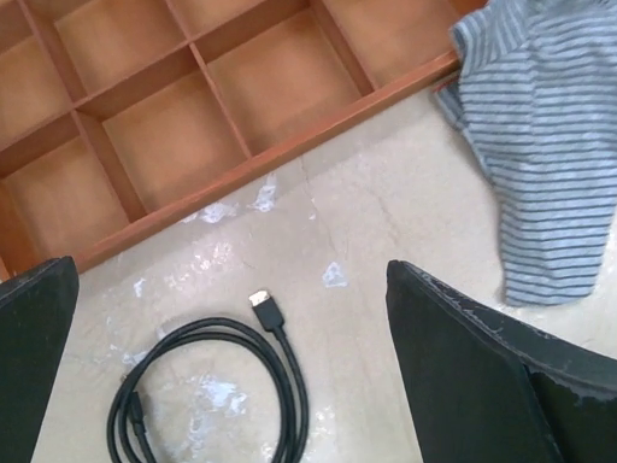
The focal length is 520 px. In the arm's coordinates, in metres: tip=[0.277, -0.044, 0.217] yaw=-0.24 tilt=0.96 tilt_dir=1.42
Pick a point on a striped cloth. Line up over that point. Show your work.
Striped cloth: at (607, 45)
Where the gripper would land: (279, 257)
Offset right in the image ≈ 0.198 m
Offset up in the image ≈ 0.127 m
Image right, in the arm's axes = (cos(yaw), sin(yaw)) = (cos(-0.24), sin(-0.24)) = (0.971, -0.238)
Image up, in the arm's axes = (-sin(yaw), cos(yaw)) = (0.238, 0.971)
Move = offset right * image right + offset up * image up = 0.198 * (0.971, -0.238) + 0.127 * (0.238, 0.971) = (0.222, 0.076) m
Target = tip + move = (0.277, -0.044) + (0.222, 0.076) = (0.499, 0.032) m
Length of the move = sqrt(0.222^2 + 0.076^2) = 0.235 m
Lined up already (within 0.02 m)? 0.235 >= 0.02, so no
